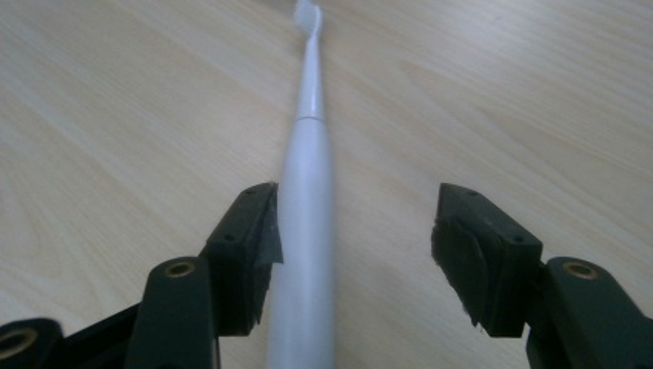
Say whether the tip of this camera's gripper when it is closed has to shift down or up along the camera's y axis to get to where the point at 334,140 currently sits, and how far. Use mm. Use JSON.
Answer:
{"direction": "up", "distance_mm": 29}

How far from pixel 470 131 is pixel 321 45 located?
10.0 centimetres

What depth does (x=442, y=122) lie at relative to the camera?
0.179 m

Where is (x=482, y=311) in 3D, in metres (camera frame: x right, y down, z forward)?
(0.035, 0.028, 0.074)

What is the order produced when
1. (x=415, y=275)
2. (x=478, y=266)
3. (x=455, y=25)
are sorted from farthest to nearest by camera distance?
(x=455, y=25)
(x=415, y=275)
(x=478, y=266)

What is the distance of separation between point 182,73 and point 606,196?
234 millimetres

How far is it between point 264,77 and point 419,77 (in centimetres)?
8.9

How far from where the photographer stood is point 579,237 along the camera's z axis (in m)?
0.155

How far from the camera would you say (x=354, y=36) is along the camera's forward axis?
0.665 feet

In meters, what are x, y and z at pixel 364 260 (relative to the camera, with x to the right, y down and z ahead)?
(0.017, 0.035, 0.153)

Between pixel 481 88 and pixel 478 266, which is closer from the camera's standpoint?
pixel 478 266

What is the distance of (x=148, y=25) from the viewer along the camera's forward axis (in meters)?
0.209

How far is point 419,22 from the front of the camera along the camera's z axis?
0.206 m

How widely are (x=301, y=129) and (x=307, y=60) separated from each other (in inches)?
1.89

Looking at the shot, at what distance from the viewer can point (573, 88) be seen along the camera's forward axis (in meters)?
0.186

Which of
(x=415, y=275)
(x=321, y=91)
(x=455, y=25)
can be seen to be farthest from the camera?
(x=455, y=25)

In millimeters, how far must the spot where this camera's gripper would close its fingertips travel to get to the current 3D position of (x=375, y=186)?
56

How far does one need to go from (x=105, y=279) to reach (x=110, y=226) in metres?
0.025

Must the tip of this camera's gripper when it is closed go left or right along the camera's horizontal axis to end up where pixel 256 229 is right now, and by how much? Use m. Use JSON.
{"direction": "left", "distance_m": 0.024}

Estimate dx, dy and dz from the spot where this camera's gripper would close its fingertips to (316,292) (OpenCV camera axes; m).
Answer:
(-0.012, 0.033, 0.010)

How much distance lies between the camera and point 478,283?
76mm

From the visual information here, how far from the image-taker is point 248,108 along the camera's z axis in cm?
18.5

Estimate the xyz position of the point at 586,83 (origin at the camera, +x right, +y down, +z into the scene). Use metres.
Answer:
(0.146, -0.057, 0.187)

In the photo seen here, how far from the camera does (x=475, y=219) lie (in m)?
0.078

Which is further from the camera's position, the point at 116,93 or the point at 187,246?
the point at 116,93

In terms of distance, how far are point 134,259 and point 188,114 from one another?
80 millimetres
